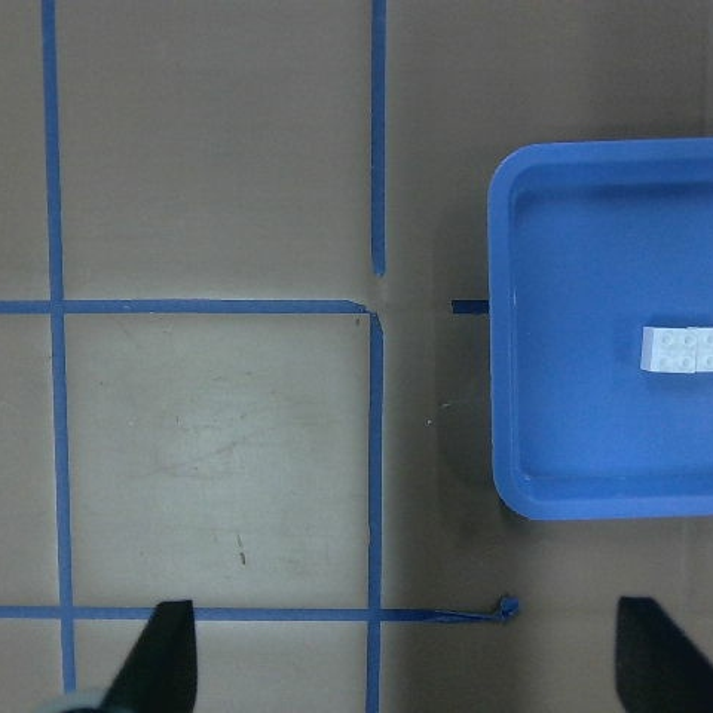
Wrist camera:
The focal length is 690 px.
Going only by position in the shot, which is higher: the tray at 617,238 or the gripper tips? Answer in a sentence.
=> In the shot, the tray at 617,238 appears higher than the gripper tips.
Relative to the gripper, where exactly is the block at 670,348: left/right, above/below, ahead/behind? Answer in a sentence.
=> Shift 8.3in right, 1.1in up and 13.5in forward.
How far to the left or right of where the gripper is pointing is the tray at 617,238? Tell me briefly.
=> From here, 7.0in right.
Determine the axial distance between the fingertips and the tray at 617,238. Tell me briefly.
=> Something like 14.4in.
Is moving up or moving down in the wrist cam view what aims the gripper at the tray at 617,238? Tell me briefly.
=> Up, in its own frame.
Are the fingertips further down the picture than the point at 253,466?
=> Yes.
